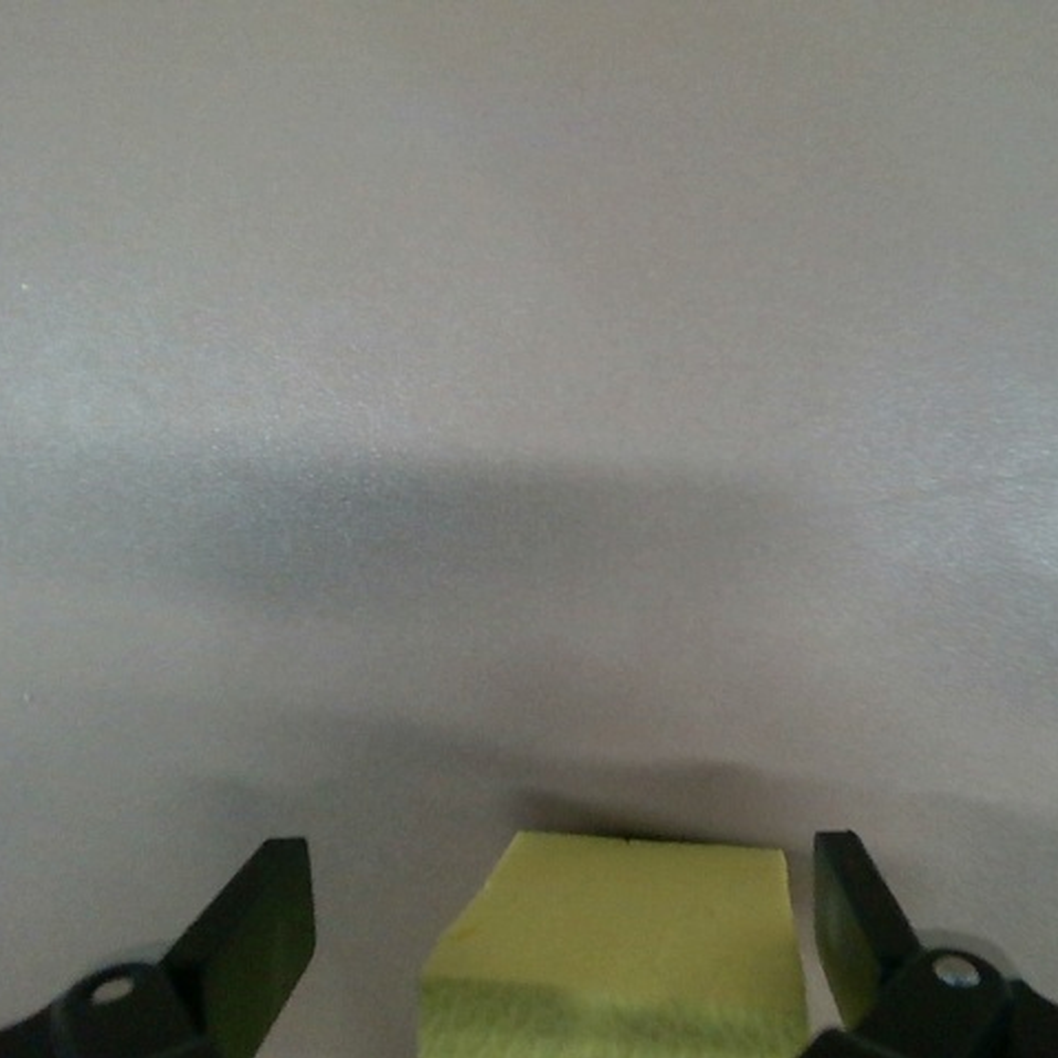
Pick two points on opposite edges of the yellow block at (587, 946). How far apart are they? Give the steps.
Physical span ≈ 6.1 cm
Edge pixels: (436, 946), (798, 946)
Apparent span = 798 − 436 = 362 px
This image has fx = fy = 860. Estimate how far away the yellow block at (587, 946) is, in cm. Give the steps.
Distance = focal length × physical span / apparent span = 860 × 6.1 / 362 = 14.5 cm
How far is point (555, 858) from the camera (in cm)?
17.7
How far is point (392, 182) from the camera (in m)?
0.196
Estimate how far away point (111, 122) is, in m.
0.206
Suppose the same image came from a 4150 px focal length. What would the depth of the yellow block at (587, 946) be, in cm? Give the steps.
Distance = focal length × physical span / apparent span = 4150 × 6.1 / 362 = 69.9 cm
